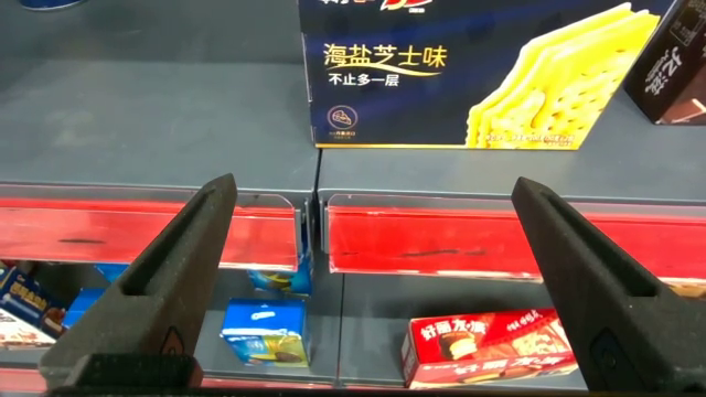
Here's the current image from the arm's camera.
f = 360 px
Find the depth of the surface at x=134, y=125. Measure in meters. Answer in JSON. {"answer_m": 0.243}
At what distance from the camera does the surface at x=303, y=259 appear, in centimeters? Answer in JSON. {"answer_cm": 22.0}
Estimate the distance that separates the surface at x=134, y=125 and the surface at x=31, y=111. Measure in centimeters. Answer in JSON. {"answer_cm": 8.0}
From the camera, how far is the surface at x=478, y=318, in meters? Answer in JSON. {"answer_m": 0.464}
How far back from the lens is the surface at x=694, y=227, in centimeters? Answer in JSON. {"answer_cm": 19.7}
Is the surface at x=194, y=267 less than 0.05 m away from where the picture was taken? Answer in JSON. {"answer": false}
